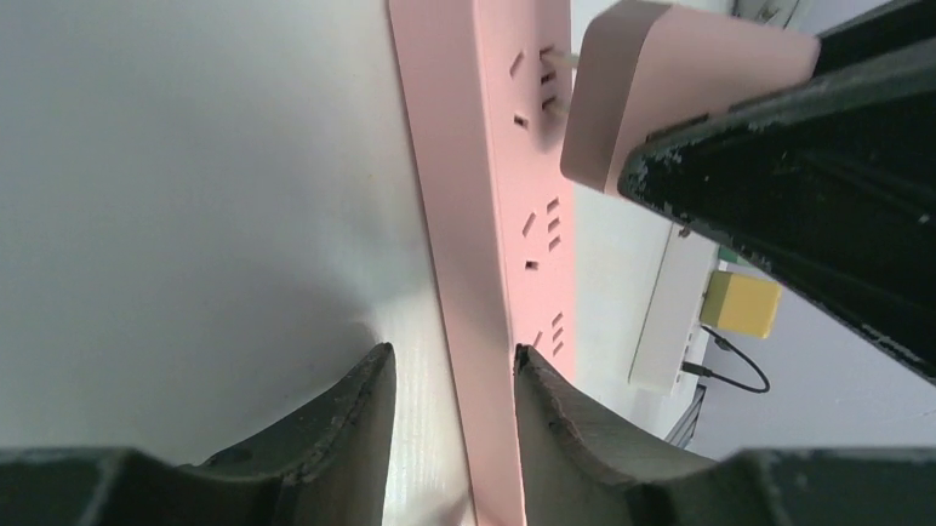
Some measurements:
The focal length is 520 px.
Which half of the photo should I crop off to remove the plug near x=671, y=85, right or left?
right

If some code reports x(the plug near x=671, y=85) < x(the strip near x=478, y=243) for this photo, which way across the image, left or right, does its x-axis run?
left

